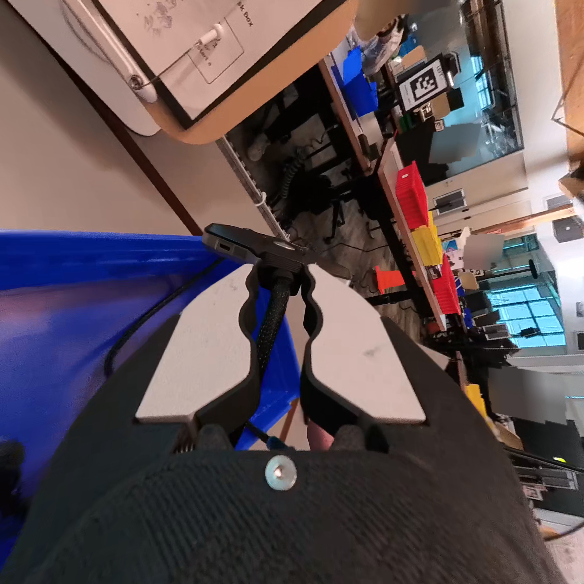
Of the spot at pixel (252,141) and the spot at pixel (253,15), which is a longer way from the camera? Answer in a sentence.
Between the spot at pixel (253,15) and the spot at pixel (252,141), the one that lies farther from the camera is the spot at pixel (252,141).
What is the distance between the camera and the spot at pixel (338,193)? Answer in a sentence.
The estimated depth of the spot at pixel (338,193) from the camera is 188.6 cm.
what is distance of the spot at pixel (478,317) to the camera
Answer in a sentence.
Relative to the camera, the spot at pixel (478,317) sits at a depth of 493.5 cm.
